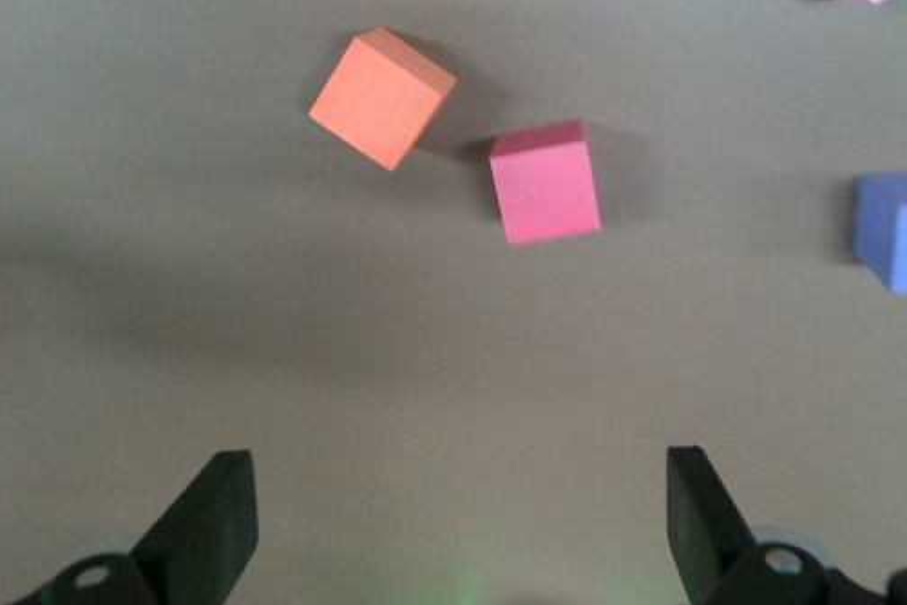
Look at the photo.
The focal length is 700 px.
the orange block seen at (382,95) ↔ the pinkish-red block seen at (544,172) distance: 10.8 centimeters
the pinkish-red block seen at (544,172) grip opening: 6.0 centimeters
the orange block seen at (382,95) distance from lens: 42.2 centimeters
